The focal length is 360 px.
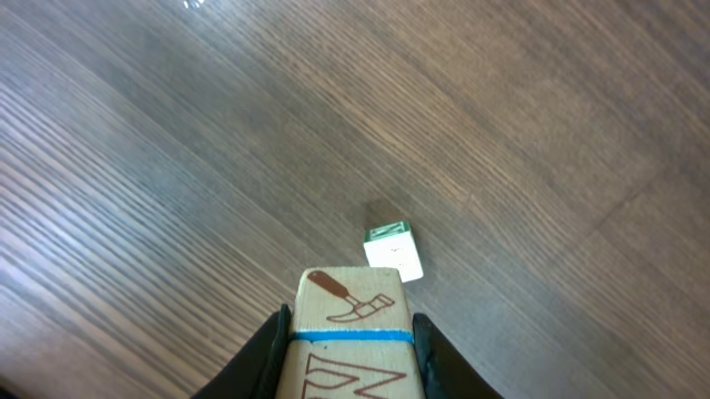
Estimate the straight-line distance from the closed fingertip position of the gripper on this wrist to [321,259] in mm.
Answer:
159

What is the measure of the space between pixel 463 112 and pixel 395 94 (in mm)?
44

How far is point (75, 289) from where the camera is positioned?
0.272 m

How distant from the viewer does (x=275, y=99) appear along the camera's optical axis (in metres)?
0.234

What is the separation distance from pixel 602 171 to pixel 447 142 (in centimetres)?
10.0

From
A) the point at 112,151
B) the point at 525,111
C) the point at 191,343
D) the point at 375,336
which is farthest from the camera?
the point at 191,343

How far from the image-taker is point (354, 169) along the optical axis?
0.781ft

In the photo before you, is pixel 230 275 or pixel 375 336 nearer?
pixel 375 336

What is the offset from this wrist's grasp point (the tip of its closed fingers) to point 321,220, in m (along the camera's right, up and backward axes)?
(-0.020, 0.021, -0.152)

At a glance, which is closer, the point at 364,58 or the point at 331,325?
the point at 331,325

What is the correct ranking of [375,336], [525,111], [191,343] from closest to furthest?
[375,336] → [525,111] → [191,343]

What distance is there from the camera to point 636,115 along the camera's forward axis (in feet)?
0.717

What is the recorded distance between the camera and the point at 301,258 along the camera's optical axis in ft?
0.829

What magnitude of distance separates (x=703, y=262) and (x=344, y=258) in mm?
235

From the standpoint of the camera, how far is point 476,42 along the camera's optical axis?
0.218 m

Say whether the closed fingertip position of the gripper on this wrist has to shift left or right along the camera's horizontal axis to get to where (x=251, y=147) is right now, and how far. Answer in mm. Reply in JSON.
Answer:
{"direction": "left", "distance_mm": 67}

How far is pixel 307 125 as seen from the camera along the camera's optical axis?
0.771 ft

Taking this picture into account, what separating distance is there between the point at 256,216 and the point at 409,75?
13.8 centimetres

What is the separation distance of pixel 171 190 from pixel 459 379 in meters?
0.242

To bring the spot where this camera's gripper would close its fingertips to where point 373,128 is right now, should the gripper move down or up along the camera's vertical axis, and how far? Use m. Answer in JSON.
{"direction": "up", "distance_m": 0.081}

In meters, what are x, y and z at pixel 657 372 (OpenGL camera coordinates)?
(0.213, -0.121, -0.248)

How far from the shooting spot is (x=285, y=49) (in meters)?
0.227

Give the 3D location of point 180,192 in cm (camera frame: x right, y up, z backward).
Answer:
(-12.0, 0.5, -25.1)

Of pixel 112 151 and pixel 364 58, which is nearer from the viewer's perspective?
pixel 364 58

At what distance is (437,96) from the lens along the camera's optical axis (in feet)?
0.740

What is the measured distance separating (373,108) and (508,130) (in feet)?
0.284

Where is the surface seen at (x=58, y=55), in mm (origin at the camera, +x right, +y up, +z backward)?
(-197, 97, -240)
